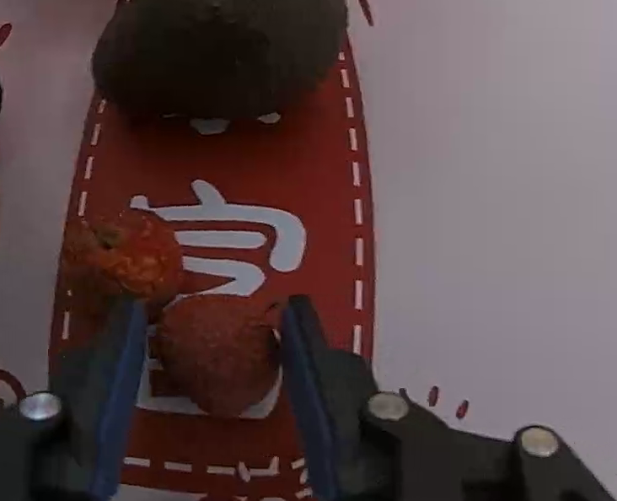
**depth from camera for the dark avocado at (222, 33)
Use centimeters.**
12.6 cm

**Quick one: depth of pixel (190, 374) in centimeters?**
11.8 cm

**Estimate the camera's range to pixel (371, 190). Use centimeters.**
16.4 cm

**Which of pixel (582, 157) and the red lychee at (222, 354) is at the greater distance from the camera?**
pixel (582, 157)

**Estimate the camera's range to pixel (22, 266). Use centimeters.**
14.1 cm

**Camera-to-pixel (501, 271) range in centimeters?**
15.8 cm

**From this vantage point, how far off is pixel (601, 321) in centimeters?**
15.5 cm

